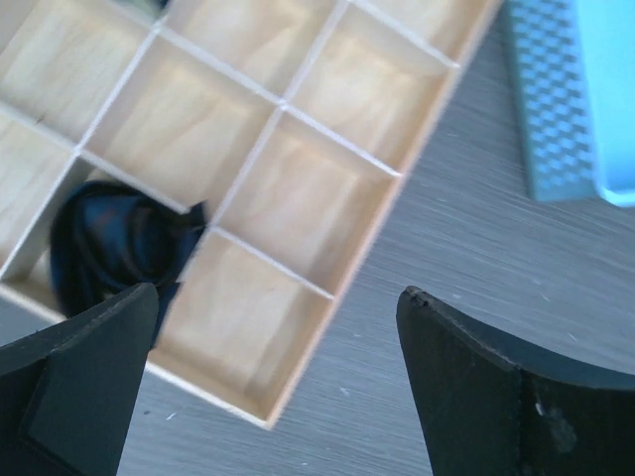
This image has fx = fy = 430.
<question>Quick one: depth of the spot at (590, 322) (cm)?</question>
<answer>44.7</answer>
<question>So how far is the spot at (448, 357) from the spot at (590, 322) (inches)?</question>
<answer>16.5</answer>
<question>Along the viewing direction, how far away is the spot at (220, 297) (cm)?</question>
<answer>35.8</answer>
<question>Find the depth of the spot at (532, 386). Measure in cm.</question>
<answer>7.4</answer>
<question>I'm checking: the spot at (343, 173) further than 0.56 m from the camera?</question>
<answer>no</answer>
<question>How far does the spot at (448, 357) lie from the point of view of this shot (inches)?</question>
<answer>4.2</answer>
